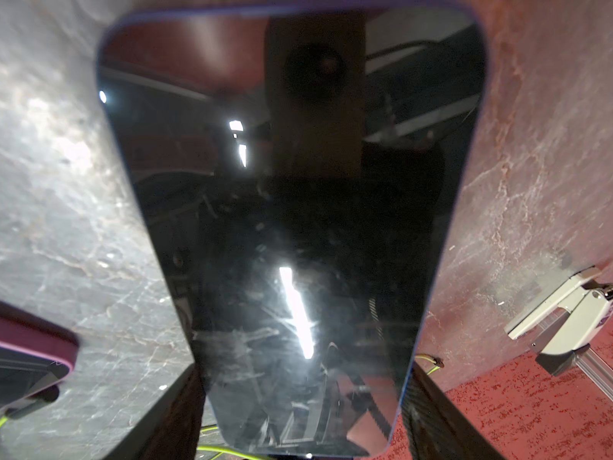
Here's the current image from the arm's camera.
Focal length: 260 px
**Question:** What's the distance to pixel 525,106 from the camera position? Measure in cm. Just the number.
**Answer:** 9.6

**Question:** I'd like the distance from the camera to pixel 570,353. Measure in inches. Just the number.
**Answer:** 12.3

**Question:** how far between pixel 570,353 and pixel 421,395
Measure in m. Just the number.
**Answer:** 0.375

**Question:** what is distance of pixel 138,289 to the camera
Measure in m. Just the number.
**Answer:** 0.092

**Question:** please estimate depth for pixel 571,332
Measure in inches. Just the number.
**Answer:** 12.0

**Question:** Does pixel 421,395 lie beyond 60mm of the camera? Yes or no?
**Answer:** yes

